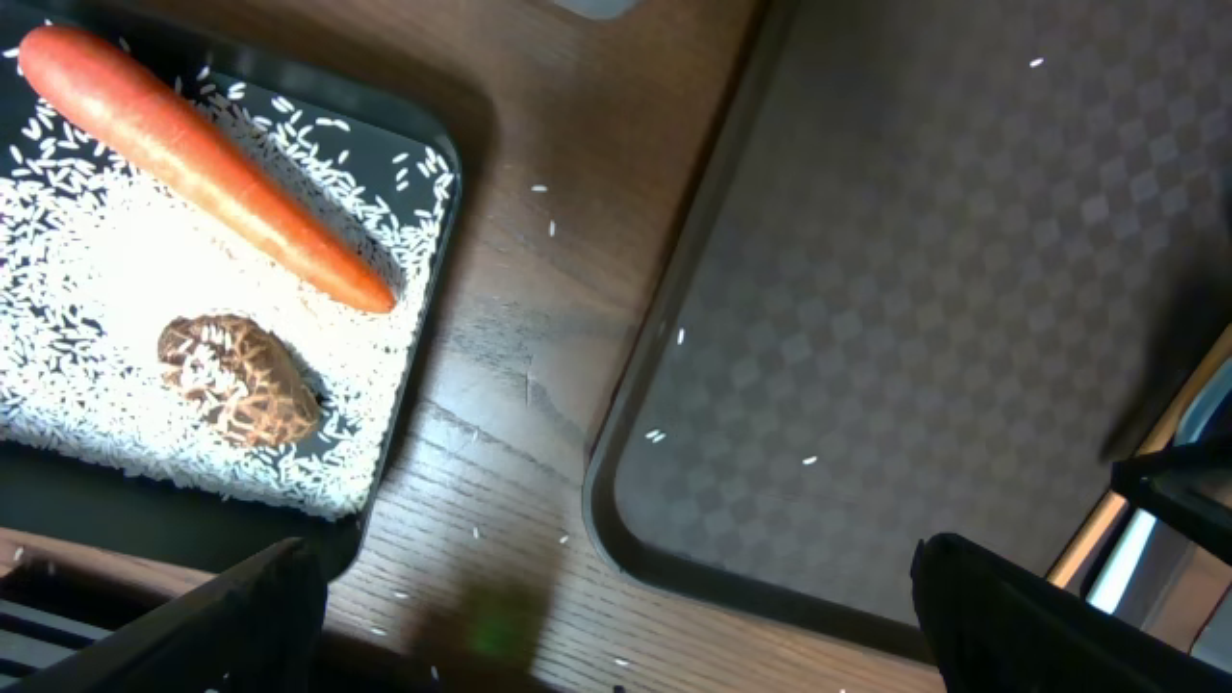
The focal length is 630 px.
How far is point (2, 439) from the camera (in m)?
0.250
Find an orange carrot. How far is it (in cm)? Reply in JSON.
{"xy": [87, 77], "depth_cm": 20.4}
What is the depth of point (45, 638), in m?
0.252
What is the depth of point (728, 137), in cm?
25.8
